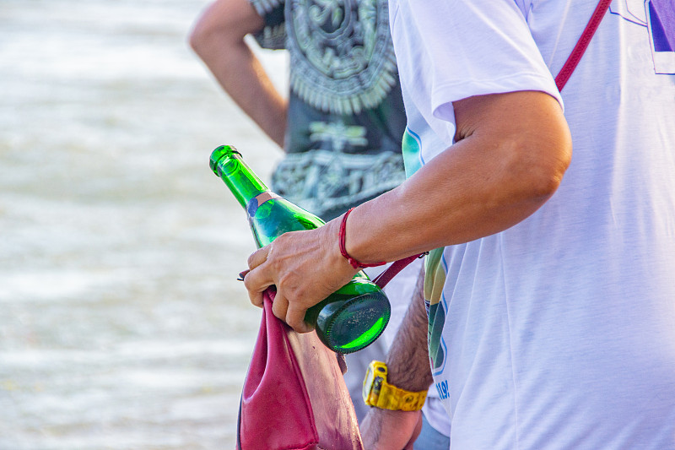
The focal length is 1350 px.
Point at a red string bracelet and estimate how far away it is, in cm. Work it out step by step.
Position in the image: (344, 246)
Edge pixels: (340, 224), (363, 268)
Size in the image = √((363 - 340)² + (268 - 224)²) = 50 px
True size ≈ 5.0 cm
Depth = focal length × true size / size in the image = 1350 × 5.0 / 50 = 135.0 cm
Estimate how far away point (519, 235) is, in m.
1.374
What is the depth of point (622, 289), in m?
1.339
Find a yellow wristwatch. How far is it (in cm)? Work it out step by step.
Position in the image: (388, 392)
Edge pixels: (364, 378), (420, 409)
Size in the image = √((420 - 364)² + (409 - 378)²) = 64 px
True size ≈ 8.0 cm
Depth = focal length × true size / size in the image = 1350 × 8.0 / 64 = 168.8 cm
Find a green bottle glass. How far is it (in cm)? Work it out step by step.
Position in the image: (283, 216)
Edge pixels: (217, 149), (372, 341)
Size in the image = √((372 - 217)² + (341 - 149)²) = 247 px
True size ≈ 27.0 cm
Depth = focal length × true size / size in the image = 1350 × 27.0 / 247 = 147.6 cm
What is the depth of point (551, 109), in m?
1.274
